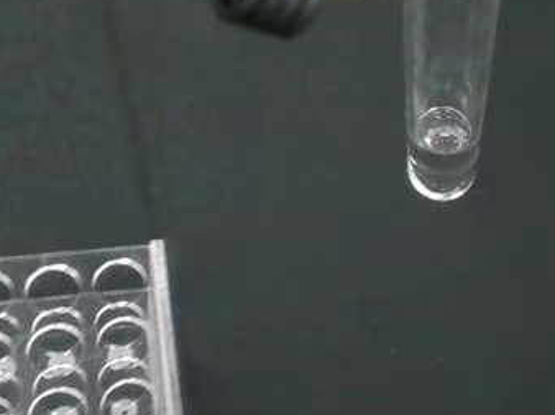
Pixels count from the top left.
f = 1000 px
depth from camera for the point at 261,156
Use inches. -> Maybe 20.4 inches.
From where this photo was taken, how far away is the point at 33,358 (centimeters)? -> The camera is 44.0 centimeters from the point at 33,358.
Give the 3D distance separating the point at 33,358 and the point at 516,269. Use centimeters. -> Roughly 23.4 centimeters in a straight line.
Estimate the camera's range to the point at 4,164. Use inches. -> About 19.5 inches.
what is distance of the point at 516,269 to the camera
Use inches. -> About 19.7 inches.
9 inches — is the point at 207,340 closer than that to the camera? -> no
